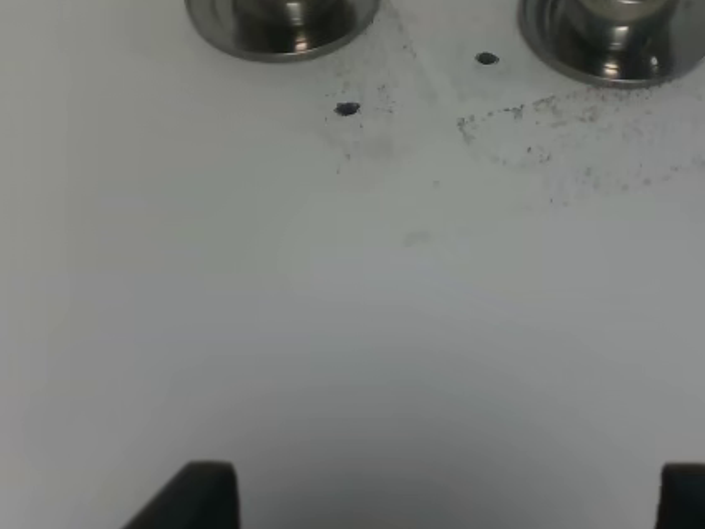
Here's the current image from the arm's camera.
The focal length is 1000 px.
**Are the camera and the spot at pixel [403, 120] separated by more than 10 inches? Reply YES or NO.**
YES

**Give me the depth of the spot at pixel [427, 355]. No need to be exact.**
Roughly 14 inches

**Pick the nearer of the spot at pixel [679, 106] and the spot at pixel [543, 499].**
The spot at pixel [543, 499]

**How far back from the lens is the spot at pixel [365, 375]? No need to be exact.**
Roughly 14 inches

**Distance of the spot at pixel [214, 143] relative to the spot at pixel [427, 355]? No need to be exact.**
Roughly 5 inches

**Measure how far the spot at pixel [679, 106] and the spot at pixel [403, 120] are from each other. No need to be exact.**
Roughly 5 inches

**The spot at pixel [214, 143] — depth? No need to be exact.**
Roughly 17 inches

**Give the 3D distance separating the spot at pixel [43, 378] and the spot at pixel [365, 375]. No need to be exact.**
Roughly 4 inches

